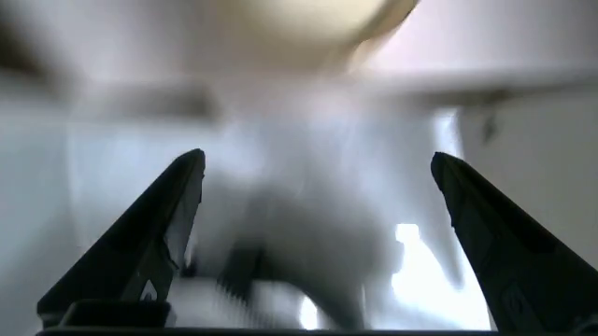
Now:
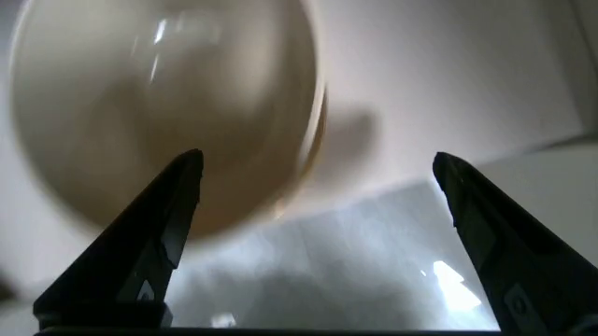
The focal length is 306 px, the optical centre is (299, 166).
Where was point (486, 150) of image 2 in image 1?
[544, 68]
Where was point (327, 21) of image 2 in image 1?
out of view
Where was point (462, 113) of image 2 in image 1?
[537, 31]
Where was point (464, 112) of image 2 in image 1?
[539, 31]
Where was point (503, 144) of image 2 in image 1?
[560, 66]
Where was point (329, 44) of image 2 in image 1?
out of view
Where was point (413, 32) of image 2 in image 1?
out of view
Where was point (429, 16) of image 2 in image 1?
out of view
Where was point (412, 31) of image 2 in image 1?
out of view
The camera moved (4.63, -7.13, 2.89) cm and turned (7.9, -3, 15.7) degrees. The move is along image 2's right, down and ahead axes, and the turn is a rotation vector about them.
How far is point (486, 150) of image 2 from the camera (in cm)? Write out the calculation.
Match in image 1: (544, 68)
Lens distortion: small
Corrected for the turn = (544, 68) rotated by (-7.9, 3, -15.7) degrees = (528, 46)
Disparity in y = 46 - 150 = -104 px
Pixels from centre = 46 - 166 = -120 px
Depth = (focal length × move down - pixels from centre × move ahead) / disparity = (306 × (-7.13) - (-120) × 2.89) / (-104) = (-2181.78 - (-346.8)) / (-104) = -1834.98 / (-104) = 17.6 cm
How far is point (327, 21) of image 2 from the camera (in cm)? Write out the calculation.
Match in image 1: out of view, so can't triangulate
Depth ≈ 19.3 cm
